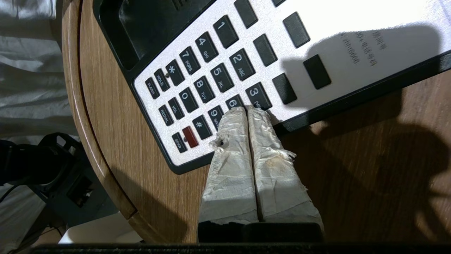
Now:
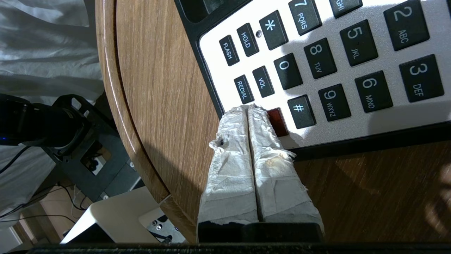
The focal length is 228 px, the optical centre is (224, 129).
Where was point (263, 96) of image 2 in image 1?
[177, 118]
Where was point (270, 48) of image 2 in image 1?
[175, 85]
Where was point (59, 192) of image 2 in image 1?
[51, 233]
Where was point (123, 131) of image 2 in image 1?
[93, 159]
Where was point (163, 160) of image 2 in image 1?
[127, 180]
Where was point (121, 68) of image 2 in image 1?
[87, 106]
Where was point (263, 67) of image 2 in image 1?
[174, 98]
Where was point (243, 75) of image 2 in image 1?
[164, 105]
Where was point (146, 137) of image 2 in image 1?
[112, 162]
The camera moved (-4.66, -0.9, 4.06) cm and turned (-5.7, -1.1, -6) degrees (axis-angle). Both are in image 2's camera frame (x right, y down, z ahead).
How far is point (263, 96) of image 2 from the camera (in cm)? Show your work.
Match in image 1: (177, 118)
Lens distortion: small
With the camera's turn undone = (177, 118) rotated by (5.7, 1.1, 6) degrees = (184, 91)
Shift in x = 184 - 263 = -79 px
Pixels from centre = 184 - 224 = -40 px
Depth = (focal length * move right - pixels from centre * move ahead) / shift = (228 * (-4.66) - (-40) * 4.06) / (-79) = (-1062.48 - (-162.4)) / (-79) = -900.08 / (-79) = 11.4 cm
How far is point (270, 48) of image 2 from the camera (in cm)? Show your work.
Match in image 1: (175, 85)
Lens distortion: small
With the camera's turn undone = (175, 85) rotated by (5.7, 1.1, 6) degrees = (185, 56)
Shift in x = 185 - 270 = -85 px
Pixels from centre = 185 - 224 = -39 px
Depth = (focal length * move right - pixels from centre * move ahead) / shift = (228 * (-4.66) - (-39) * 4.06) / (-85) = (-1062.48 - (-158.34)) / (-85) = -904.14 / (-85) = 10.6 cm
